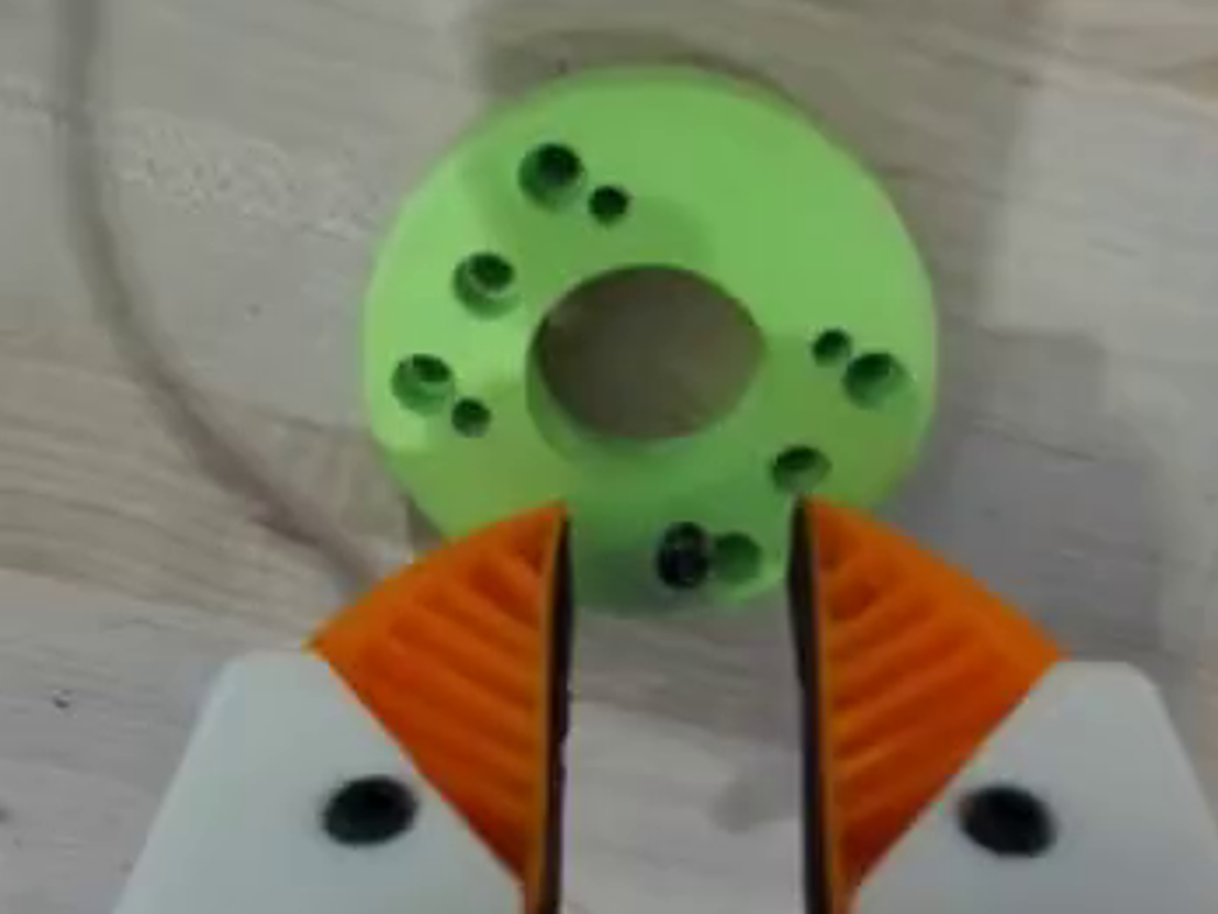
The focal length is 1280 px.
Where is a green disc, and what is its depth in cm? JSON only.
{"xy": [656, 169], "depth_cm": 18.4}
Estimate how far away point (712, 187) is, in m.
0.185
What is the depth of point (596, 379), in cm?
21.4
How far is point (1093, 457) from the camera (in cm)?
22.7
